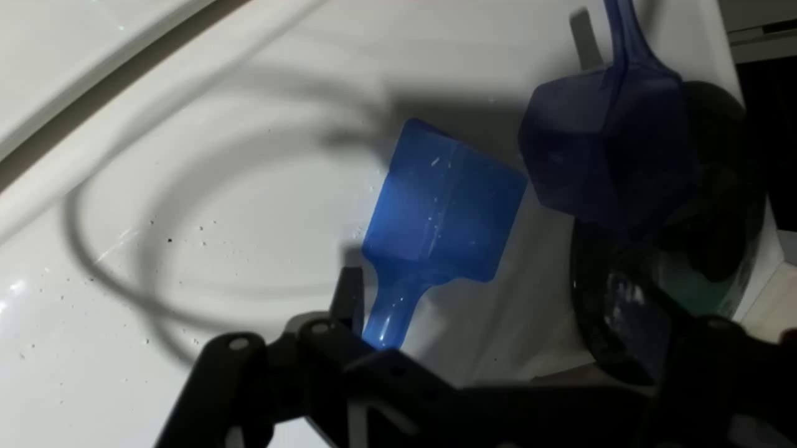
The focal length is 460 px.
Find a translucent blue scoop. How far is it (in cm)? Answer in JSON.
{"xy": [601, 135], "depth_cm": 22.5}
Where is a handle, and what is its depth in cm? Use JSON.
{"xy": [400, 293], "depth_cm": 23.6}
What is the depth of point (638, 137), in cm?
23.4
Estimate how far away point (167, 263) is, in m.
0.192
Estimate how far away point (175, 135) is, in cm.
18.7
